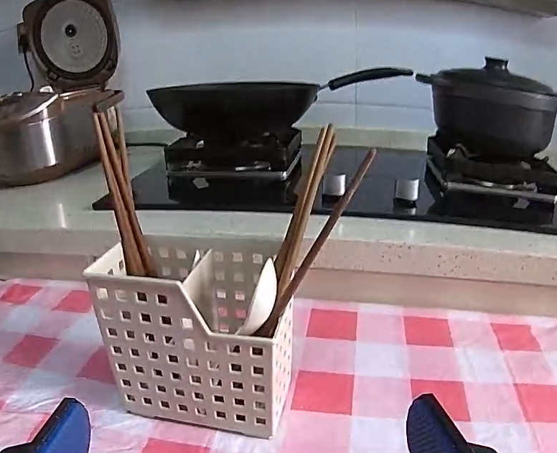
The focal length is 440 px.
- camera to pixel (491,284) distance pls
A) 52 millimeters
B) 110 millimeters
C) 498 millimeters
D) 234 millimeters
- C) 498 millimeters
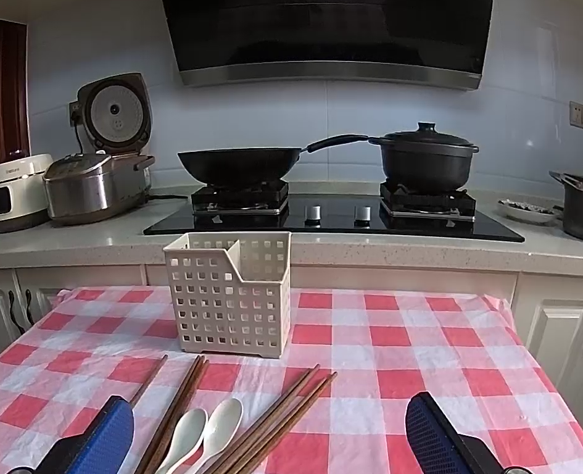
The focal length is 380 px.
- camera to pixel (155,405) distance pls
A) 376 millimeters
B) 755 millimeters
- A) 376 millimeters
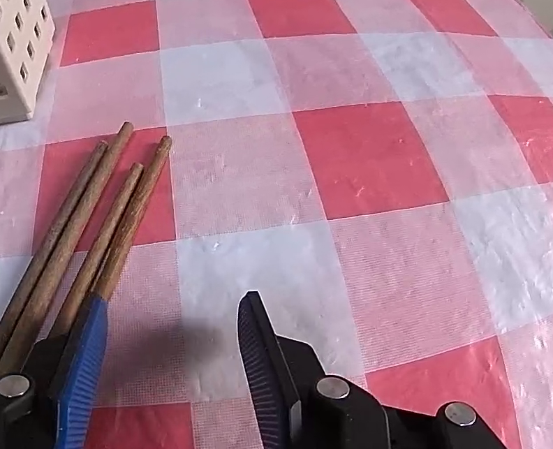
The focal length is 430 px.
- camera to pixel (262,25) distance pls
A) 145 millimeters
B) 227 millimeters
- B) 227 millimeters
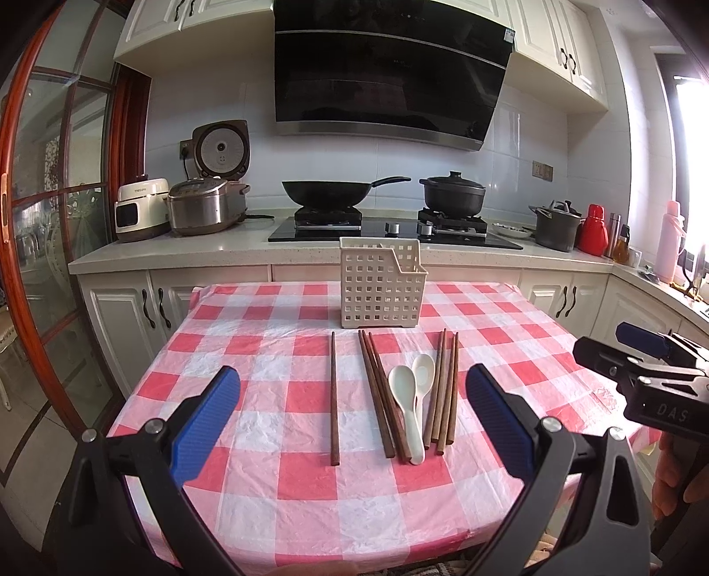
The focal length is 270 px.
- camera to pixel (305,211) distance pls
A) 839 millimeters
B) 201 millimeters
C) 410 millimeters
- A) 839 millimeters
